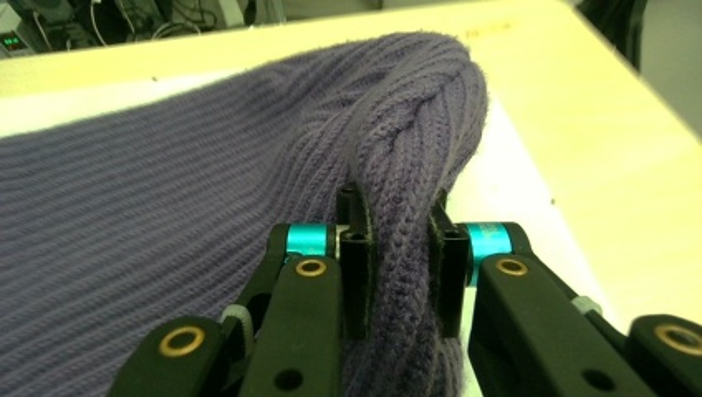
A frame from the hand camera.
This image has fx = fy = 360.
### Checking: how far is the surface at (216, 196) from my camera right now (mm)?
It's about 140 mm away.

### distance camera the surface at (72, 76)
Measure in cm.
The depth is 25.1 cm.

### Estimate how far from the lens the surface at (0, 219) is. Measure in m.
Its depth is about 0.133 m.

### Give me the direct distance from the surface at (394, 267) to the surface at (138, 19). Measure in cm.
They're about 164.5 cm apart.

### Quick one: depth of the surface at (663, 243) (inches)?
Around 6.7 in.

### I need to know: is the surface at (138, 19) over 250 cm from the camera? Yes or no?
no

